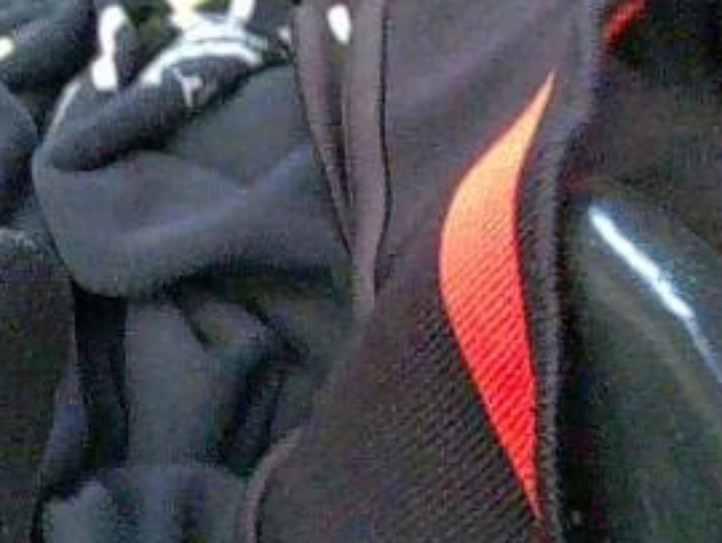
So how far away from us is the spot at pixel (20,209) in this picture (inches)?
~8.9 inches
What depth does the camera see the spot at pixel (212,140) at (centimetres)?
~21.4 centimetres
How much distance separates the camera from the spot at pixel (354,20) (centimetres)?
~20.7 centimetres
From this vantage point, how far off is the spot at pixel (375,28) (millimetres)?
~200 millimetres
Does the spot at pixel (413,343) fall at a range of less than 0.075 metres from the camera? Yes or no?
no
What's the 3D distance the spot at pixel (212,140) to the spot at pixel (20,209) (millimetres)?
~47 millimetres
